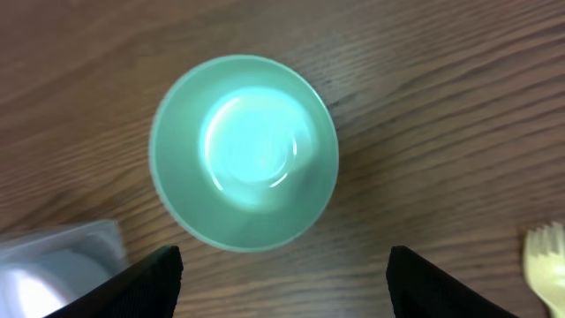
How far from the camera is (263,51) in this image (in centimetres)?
21.2

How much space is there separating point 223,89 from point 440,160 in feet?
0.53

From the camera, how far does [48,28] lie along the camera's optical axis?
24.3cm

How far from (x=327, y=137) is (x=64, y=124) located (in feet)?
0.75

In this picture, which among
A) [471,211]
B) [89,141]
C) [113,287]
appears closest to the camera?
[113,287]

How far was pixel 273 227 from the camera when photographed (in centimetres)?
19.8

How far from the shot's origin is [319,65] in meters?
0.21

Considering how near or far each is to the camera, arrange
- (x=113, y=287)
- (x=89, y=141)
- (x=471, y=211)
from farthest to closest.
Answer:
(x=89, y=141) → (x=471, y=211) → (x=113, y=287)

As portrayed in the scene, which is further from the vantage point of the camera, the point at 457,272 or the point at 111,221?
the point at 111,221

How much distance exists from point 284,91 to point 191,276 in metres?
0.17

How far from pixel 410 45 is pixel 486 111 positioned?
6.7 centimetres

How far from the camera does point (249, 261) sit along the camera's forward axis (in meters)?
0.23

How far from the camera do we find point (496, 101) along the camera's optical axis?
0.614ft

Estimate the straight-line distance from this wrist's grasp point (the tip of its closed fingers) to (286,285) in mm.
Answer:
149

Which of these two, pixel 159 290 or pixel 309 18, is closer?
pixel 159 290

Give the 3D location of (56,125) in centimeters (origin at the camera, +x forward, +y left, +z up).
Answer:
(25.1, 19.8, 2.8)

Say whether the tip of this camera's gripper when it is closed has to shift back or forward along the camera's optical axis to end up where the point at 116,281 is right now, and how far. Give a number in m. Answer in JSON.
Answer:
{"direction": "back", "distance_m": 0.026}

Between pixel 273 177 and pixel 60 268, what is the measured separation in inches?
6.65

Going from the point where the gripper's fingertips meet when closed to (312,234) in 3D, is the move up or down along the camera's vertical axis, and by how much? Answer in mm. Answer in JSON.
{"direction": "down", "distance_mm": 24}

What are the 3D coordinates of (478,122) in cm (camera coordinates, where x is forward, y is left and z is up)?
(19.1, -13.3, 2.4)

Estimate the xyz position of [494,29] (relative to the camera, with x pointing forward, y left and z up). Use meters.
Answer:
(0.183, -0.139, 0.083)

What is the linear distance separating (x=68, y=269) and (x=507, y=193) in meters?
0.32

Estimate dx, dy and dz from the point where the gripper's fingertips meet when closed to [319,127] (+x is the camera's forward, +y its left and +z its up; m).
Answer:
(0.104, -0.027, 0.056)

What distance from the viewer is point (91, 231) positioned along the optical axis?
0.24 meters

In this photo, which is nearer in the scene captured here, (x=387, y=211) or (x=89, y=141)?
(x=387, y=211)

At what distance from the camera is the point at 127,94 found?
0.774ft

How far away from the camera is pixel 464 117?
0.19 metres
